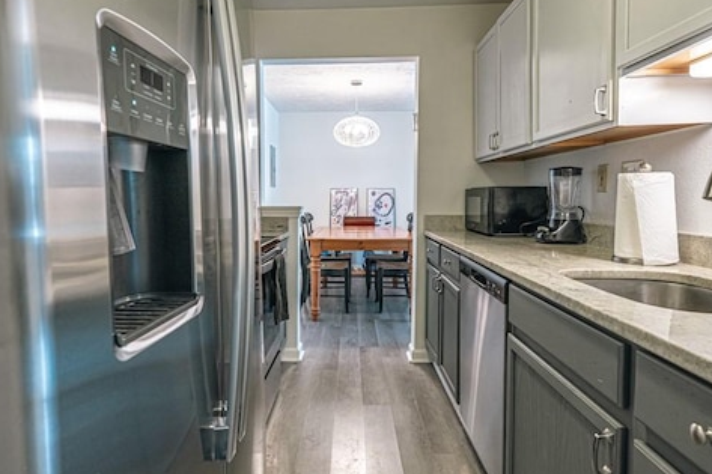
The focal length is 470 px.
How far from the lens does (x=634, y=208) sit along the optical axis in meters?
1.58

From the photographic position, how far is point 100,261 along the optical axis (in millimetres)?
479

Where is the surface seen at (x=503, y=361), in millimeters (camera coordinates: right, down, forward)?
(502, 427, 1642)

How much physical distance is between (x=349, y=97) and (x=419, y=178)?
10.4ft

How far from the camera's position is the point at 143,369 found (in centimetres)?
59

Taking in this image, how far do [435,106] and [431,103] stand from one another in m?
0.04

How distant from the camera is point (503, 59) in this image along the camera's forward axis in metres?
2.61

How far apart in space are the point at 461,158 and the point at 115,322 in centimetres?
294

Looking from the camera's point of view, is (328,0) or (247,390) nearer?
(247,390)

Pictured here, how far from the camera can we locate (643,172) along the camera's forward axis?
1.58 meters

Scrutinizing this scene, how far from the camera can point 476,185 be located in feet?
10.7

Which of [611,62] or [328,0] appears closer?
[611,62]

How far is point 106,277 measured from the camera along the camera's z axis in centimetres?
50

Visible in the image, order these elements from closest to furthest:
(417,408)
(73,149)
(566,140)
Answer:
(73,149), (566,140), (417,408)

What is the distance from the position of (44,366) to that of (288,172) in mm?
6859

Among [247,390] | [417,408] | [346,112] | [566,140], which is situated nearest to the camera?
[247,390]

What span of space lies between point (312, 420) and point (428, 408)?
0.64 metres

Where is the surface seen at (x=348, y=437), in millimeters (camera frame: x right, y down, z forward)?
(-41, 957, 2262)

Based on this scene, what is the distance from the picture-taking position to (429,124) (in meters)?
3.23

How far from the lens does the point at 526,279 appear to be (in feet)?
4.54

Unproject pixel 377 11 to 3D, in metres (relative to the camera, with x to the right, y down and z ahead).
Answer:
(0.14, -1.54, 3.16)

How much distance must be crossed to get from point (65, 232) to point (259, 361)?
0.98m

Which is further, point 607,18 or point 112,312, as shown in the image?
point 607,18
